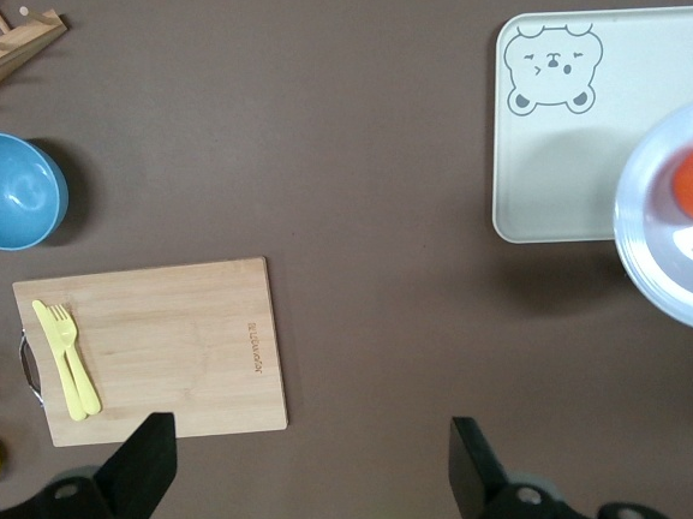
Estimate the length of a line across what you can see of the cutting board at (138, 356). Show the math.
True span: about 32.4 cm
Opposite edges: (38, 366), (276, 343)
Span in pixels = sqrt((276 - 38)^2 + (366 - 343)^2) = 239 px
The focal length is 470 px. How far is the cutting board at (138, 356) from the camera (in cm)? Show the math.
Depth = focal length * true span / span in pixels = 470 * 32.4 / 239 = 63.7 cm
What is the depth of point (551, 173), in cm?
57.2
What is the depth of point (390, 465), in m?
0.658
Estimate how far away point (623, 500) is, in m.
0.663
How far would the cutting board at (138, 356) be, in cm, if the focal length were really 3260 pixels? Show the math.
Depth = focal length * true span / span in pixels = 3260 * 32.4 / 239 = 441.9 cm
